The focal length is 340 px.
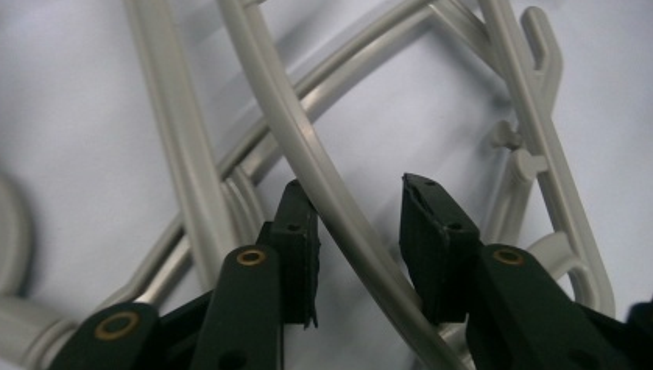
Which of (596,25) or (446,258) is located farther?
(596,25)

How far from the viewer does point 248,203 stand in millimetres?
95

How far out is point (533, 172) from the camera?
0.322ft

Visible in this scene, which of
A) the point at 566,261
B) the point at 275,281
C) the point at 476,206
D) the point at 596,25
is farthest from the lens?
the point at 596,25

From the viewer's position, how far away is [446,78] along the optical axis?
0.133m

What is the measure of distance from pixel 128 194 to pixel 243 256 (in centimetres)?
5.8

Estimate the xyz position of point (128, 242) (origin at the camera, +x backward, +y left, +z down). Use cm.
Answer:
(-10.0, 5.9, 1.7)

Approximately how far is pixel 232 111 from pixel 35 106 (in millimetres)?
59

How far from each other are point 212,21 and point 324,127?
56 millimetres

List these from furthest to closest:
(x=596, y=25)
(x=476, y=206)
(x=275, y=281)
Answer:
1. (x=596, y=25)
2. (x=476, y=206)
3. (x=275, y=281)

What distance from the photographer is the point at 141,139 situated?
0.107 meters

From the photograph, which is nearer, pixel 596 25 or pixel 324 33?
pixel 324 33

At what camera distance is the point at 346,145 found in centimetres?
12.0

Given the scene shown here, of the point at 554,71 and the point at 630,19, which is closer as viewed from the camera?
the point at 554,71

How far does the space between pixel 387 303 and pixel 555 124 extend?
0.372 feet

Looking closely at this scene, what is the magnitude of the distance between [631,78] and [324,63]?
0.143 meters

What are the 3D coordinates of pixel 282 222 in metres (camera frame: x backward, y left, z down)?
(-0.073, 0.009, 0.008)

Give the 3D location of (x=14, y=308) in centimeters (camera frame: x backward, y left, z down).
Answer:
(-8.5, 7.9, 3.1)

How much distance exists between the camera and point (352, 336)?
0.348 ft

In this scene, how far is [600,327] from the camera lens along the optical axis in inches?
2.37

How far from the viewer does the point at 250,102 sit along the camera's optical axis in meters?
0.117

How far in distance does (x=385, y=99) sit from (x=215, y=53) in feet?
0.207

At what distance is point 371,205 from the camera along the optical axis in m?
0.116
